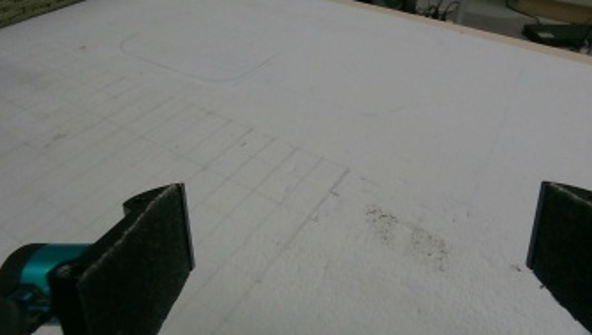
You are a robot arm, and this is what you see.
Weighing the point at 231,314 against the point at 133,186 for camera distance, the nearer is the point at 231,314.
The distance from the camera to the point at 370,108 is 29.6 cm.
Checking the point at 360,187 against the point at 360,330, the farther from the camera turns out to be the point at 360,187.
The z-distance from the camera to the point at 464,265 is 18.9 cm.
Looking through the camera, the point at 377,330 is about 16.4 cm away.
